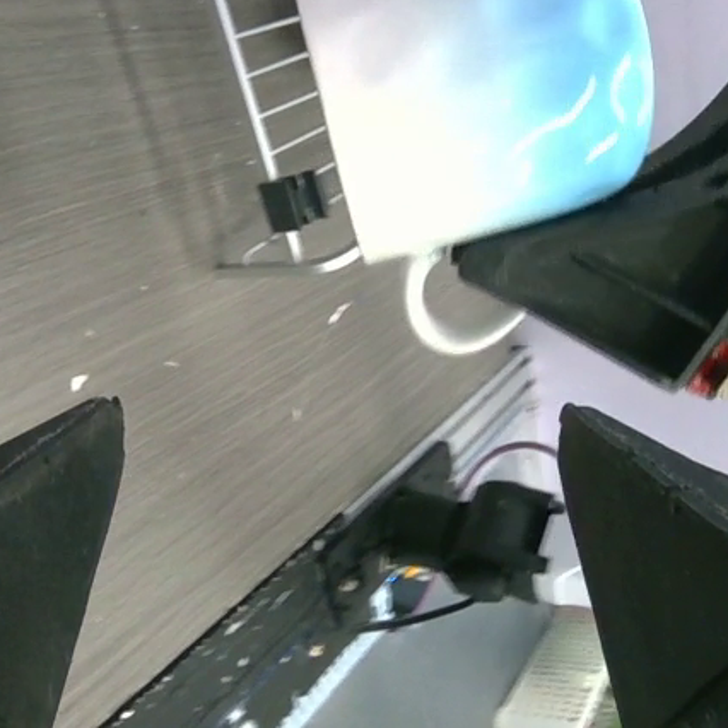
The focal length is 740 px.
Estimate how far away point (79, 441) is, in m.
0.125
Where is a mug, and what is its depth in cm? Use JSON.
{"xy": [479, 43], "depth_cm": 18.7}
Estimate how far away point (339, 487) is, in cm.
59.4
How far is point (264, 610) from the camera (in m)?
0.525
